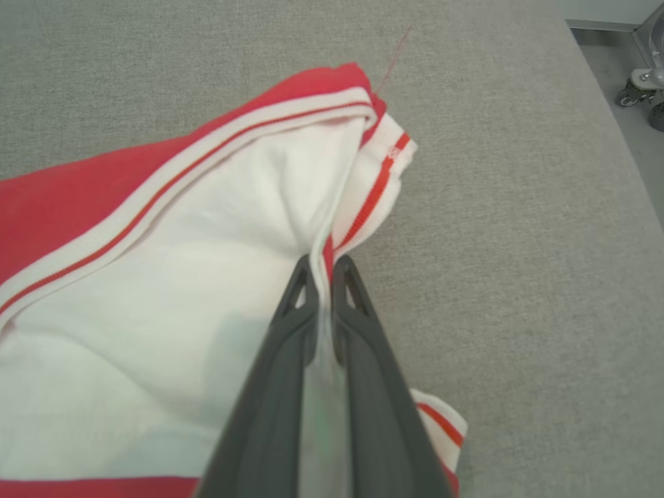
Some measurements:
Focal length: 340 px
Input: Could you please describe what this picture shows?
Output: A dark two-fingered gripper pinches the edge of a white and red piece of fabric lying on a grey surface, with a caster wheel visible in the top right corner.
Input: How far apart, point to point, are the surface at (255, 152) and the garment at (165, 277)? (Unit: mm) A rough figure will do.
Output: 67 millimeters
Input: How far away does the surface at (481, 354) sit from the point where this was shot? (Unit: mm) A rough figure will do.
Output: 168 millimeters
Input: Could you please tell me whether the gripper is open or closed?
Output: The gripper is closed on the fabric.
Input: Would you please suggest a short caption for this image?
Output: Gripper pinching red and white fabric
